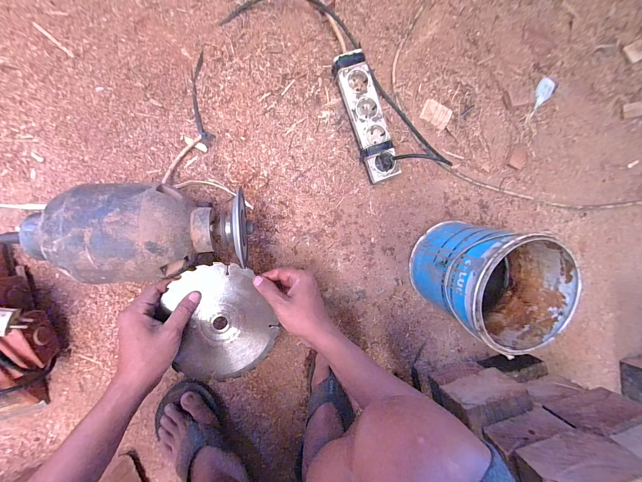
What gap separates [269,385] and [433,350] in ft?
1.195

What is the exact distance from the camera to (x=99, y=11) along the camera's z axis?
523 millimetres

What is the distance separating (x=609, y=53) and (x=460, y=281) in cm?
80.0

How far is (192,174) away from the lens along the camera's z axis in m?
0.525

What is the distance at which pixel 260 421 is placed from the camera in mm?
554

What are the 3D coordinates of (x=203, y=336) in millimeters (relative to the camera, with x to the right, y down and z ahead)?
(-173, 140, 404)

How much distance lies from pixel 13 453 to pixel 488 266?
0.846 metres

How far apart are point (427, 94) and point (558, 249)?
412 mm

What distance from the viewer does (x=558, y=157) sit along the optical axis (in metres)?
0.677

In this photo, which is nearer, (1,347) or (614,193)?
(1,347)

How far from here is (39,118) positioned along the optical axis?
0.496 meters

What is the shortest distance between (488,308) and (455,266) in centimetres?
17.4

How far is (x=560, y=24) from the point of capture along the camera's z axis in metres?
0.698

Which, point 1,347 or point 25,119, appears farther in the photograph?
point 25,119

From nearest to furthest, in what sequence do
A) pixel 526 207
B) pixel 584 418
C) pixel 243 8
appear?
pixel 584 418, pixel 243 8, pixel 526 207

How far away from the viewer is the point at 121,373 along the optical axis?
325 millimetres

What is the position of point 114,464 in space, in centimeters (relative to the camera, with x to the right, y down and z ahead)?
(-35.7, 38.6, 47.8)

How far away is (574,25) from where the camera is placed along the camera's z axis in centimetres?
69.9

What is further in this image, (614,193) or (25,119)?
(614,193)

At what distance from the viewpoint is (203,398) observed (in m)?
0.519

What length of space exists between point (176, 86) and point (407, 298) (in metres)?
0.634

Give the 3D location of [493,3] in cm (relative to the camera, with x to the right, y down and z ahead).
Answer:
(41.7, -57.5, 66.8)

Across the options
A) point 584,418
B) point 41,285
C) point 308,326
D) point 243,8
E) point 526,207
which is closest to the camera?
point 308,326
